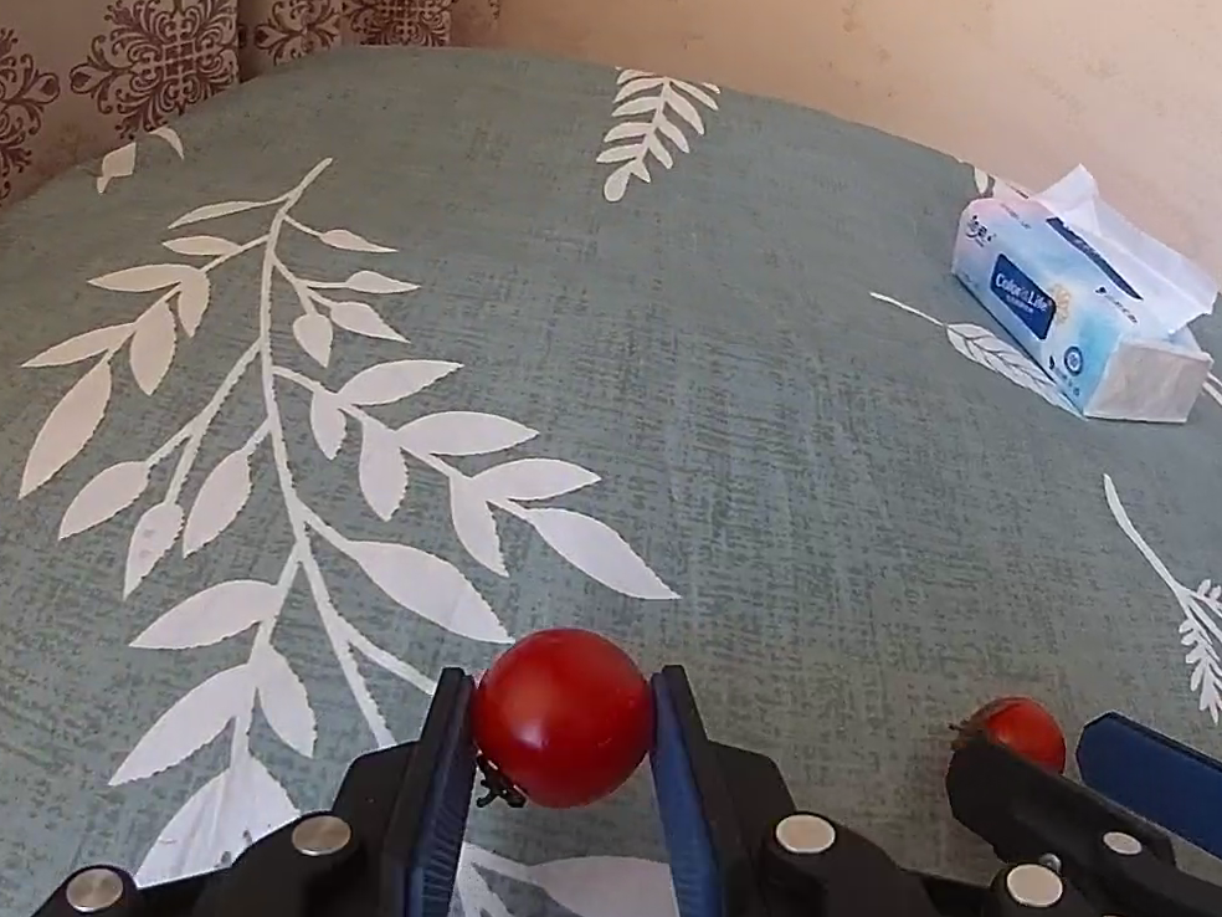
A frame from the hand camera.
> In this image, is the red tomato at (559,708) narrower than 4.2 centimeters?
yes
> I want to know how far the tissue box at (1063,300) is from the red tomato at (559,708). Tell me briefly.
About 29.9 centimeters apart.
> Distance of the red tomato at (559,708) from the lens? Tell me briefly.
Somewhere near 10.7 centimeters.
